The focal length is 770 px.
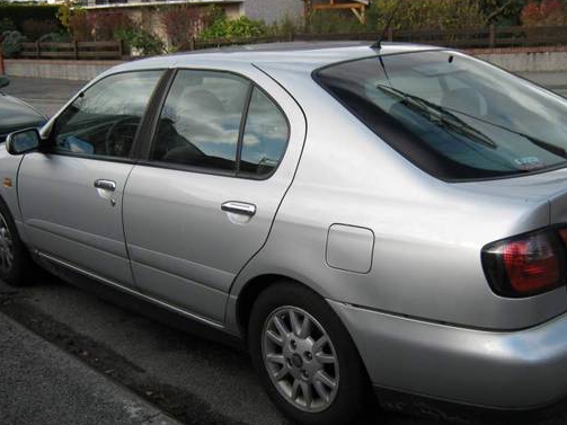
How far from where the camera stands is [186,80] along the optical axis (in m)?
3.89

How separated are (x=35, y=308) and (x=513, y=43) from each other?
60.4 ft

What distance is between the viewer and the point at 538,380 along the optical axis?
253cm

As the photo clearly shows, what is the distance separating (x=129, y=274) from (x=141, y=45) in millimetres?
23622

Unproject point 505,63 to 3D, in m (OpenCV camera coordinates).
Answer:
(5.97, -4.00, 20.63)

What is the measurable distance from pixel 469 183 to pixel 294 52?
4.28ft

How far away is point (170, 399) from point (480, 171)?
6.05 ft

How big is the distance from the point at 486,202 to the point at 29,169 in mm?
3160

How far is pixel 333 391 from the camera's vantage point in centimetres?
306

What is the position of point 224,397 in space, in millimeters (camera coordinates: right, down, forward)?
(-284, 895, 3698)

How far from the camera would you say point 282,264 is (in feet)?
10.1

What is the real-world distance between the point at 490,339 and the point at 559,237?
1.40 ft

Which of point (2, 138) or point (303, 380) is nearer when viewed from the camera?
point (303, 380)

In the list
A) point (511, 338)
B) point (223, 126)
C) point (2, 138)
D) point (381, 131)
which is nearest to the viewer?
point (511, 338)

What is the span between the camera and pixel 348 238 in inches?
113

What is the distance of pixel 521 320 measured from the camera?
8.36 feet

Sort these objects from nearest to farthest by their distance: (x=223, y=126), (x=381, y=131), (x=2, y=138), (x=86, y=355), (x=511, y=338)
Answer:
(x=511, y=338) → (x=381, y=131) → (x=223, y=126) → (x=86, y=355) → (x=2, y=138)

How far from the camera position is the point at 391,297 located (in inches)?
108

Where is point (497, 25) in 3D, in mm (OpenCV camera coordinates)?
(6708, -5860, 24040)

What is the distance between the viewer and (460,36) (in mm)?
21508

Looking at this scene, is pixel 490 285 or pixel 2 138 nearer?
pixel 490 285

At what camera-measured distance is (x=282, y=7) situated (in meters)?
33.7

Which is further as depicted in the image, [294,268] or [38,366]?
[38,366]
